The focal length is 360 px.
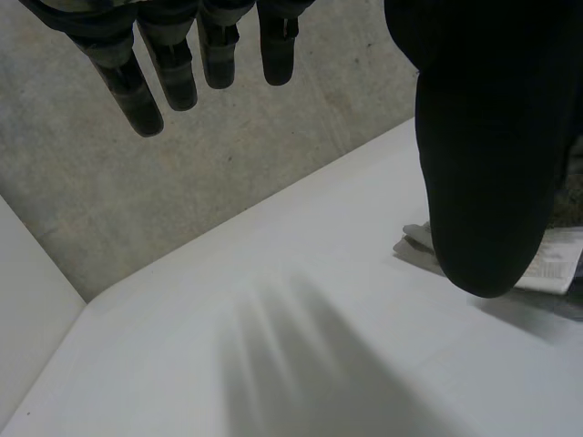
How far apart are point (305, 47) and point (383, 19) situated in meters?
0.17

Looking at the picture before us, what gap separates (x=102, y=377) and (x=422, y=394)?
1.031 ft

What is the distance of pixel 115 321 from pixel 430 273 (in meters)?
0.41

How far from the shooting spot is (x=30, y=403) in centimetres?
37.3

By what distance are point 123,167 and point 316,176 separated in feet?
1.14

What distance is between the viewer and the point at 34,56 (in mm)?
559

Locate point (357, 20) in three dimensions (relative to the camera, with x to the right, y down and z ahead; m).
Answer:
(0.124, -0.385, 0.678)

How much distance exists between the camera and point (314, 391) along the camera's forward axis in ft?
0.69

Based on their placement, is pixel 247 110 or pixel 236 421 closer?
pixel 236 421

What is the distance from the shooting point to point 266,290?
353 mm

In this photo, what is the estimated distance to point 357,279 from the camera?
29.5cm

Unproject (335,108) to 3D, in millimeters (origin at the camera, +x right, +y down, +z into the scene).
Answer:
(85, -222, 703)

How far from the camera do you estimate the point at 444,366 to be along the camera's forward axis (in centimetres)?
18.5

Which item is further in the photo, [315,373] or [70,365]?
[70,365]

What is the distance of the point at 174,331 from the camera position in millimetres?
366

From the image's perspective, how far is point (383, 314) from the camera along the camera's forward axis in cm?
24.1

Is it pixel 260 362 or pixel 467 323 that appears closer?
pixel 467 323

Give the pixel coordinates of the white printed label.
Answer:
(557, 259)
